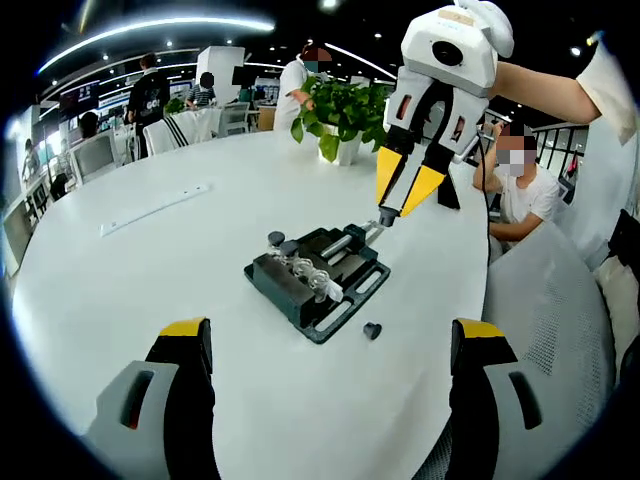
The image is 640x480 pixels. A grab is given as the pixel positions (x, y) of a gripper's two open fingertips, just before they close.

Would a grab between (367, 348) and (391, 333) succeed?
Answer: No

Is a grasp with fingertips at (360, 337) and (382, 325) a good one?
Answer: Yes

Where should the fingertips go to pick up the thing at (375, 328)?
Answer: [[355, 310], [388, 353]]

